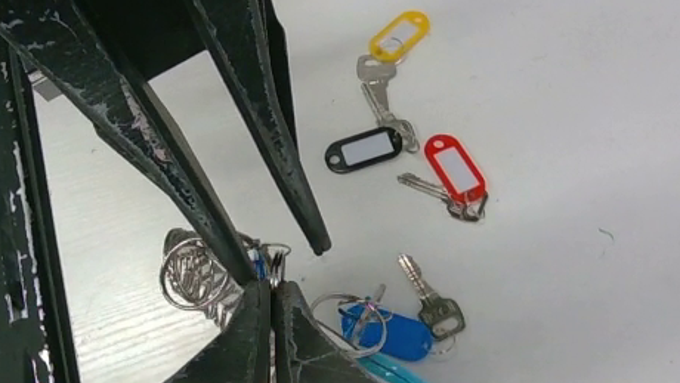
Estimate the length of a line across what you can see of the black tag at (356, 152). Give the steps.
Actual size ≈ 4.8 cm
Endpoints: (325, 163), (401, 137)
Size in pixels = √((401 − 325)² + (163 − 137)²) = 80 px
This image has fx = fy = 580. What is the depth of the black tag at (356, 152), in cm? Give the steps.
Depth = focal length × actual size / size in pixels = 580 × 4.8 / 80 = 34.8 cm
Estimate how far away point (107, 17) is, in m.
0.15
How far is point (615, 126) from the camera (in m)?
0.34
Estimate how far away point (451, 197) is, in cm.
33.4
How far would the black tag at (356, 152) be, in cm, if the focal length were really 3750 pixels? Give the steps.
Depth = focal length × actual size / size in pixels = 3750 × 4.8 / 80 = 225.0 cm
